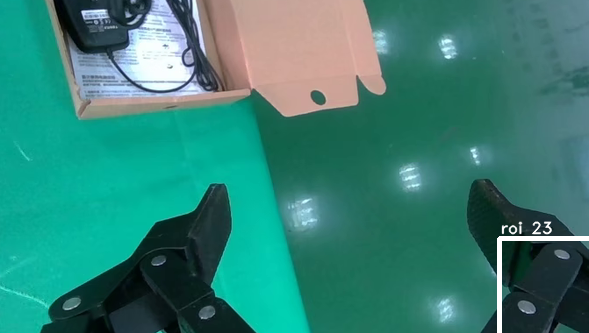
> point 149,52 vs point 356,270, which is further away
point 356,270
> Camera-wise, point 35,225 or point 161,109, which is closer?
point 35,225
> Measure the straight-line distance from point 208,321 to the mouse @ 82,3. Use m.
0.425
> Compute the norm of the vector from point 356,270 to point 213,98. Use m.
0.366
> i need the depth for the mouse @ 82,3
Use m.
0.404
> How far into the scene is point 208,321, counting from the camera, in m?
0.081
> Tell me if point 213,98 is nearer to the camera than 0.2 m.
No
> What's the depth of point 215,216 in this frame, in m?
0.131
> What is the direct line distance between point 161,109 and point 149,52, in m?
0.069
